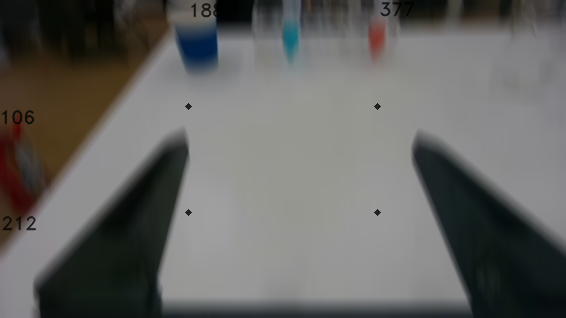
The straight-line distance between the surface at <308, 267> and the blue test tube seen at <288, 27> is 38.1 cm.
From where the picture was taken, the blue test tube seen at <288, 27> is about 46.5 cm away.
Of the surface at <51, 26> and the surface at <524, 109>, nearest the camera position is the surface at <524, 109>.
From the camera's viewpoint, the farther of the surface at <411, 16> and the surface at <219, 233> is the surface at <411, 16>.
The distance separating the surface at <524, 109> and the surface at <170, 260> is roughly 47.6 cm.
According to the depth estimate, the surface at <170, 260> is 24.0 cm from the camera.
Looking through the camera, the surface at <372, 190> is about 29.0 cm away.
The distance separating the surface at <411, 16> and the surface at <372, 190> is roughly 314.0 cm.
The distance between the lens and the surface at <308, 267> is 23.3 cm.
